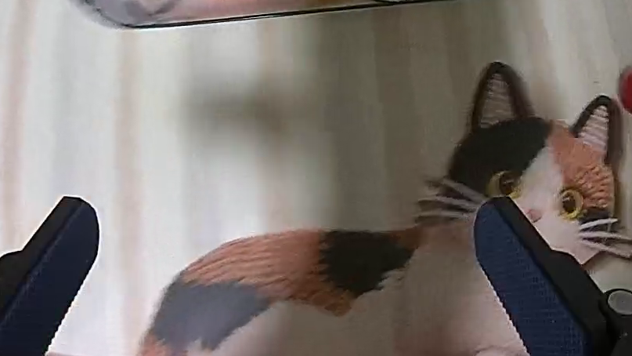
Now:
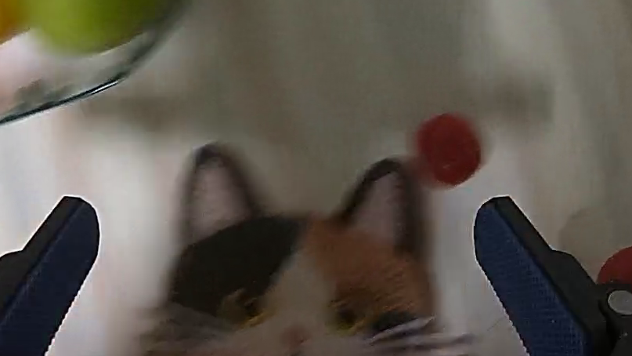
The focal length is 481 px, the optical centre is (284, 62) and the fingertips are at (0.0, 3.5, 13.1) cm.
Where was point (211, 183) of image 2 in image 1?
[494, 89]
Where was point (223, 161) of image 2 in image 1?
[503, 77]
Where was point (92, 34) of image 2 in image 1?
out of view
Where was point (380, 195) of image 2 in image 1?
[597, 120]
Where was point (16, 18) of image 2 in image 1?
out of view
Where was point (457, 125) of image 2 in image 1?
out of view
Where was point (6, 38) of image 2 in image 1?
out of view
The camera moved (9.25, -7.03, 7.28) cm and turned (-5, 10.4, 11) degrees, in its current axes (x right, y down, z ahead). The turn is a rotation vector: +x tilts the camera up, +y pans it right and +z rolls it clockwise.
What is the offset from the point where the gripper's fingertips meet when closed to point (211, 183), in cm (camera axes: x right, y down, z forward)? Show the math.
Same point in image 1: (494, 89)
Lens distortion: too large to triangulate
Estimated depth ≈ 17.7 cm
Right of the camera ≈ -2.8 cm
Down from the camera ≈ 4.6 cm
Offset = (right, down, depth) - fingertips = (-2.8, 4.6, 17.7) - (0.0, 3.5, 13.1) = (-2.8, 1.1, 4.6) cm
Would the fingertips close on that exact spot? no
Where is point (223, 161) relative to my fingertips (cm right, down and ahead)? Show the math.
Same point in image 1: (503, 77)
Lens distortion: too large to triangulate
Estimated depth ≈ 17.8 cm
Right of the camera = (x - centre x) * depth / focal length = (223 - 284) * 17.8 / 481 = -2.3 cm
Down from the camera = (y - centre y) * depth / focal length = (161 - 62) * 17.8 / 481 = 3.7 cm
Offset = (right, down, depth) - fingertips = (-2.3, 3.7, 17.8) - (0.0, 3.5, 13.1) = (-2.3, 0.2, 4.7) cm
Would the fingertips close on that exact spot? no
